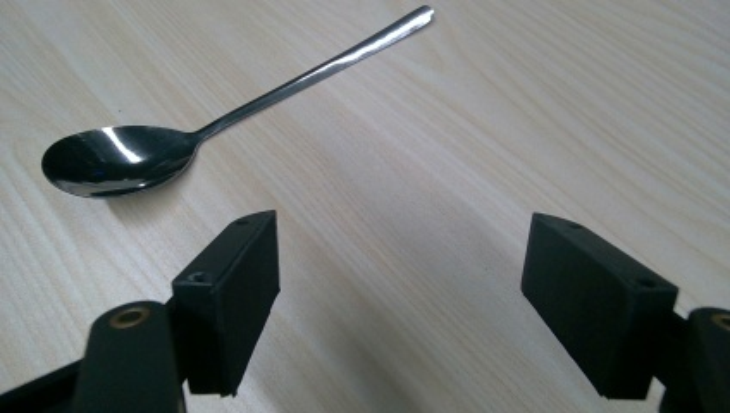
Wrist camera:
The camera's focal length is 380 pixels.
How far would I have to move to get from the surface at column 23, row 73 to the surface at column 157, row 50 in a straight line?
The distance separating the surface at column 23, row 73 and the surface at column 157, row 50 is roughly 5.8 centimetres.
In this picture, how far from the camera is the surface at column 307, row 24?
The camera is separated from the surface at column 307, row 24 by 18.9 centimetres.
Please tell me the depth of the surface at column 298, row 95 as seen from the camera.
In this image, the depth of the surface at column 298, row 95 is roughly 17.3 centimetres.
Give me the depth of the surface at column 675, row 246.
The estimated depth of the surface at column 675, row 246 from the camera is 15.7 centimetres.
